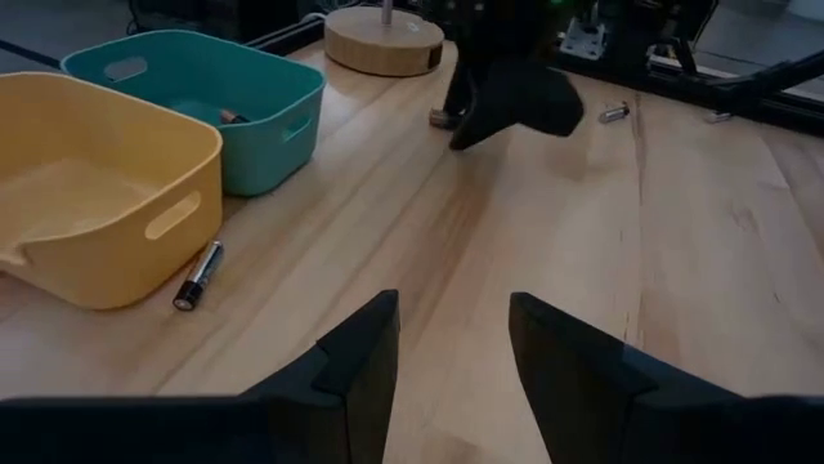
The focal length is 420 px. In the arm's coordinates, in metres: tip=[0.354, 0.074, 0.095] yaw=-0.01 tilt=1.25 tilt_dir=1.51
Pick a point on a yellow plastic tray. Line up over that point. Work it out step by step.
Yellow plastic tray: pixel (110, 161)
Going straight down, the gripper lands: below the image
Error right in the image ≈ -0.204 m
Error up in the image ≈ 0.171 m
Image right, in the arm's axes = (cos(yaw), sin(yaw)) = (cos(-0.01), sin(-0.01)) = (1.000, -0.010)
Image up, in the arm's axes = (-sin(yaw), cos(yaw)) = (0.010, 1.000)
Move = error right × image right + error up × image up = -0.204 × (1.000, -0.010) + 0.171 × (0.010, 1.000) = (-0.202, 0.173) m
New position = tip + move = (0.354, 0.074) + (-0.202, 0.173) = (0.152, 0.247) m
Distance to move = √((-0.202)² + 0.173²) = 0.266 m
Lined up to begin with (within 0.02 m)? 0.266 ≥ 0.02, so no
